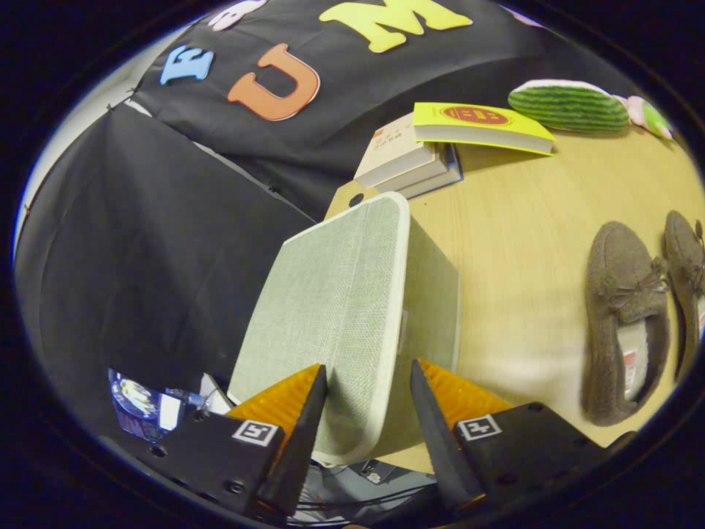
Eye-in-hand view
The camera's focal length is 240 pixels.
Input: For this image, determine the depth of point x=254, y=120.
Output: 25.6 inches
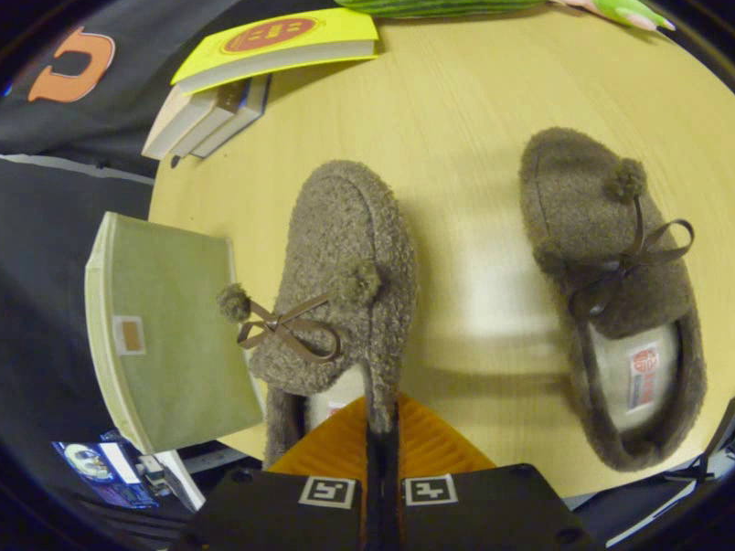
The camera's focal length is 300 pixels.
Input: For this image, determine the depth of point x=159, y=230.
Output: 10.7 inches
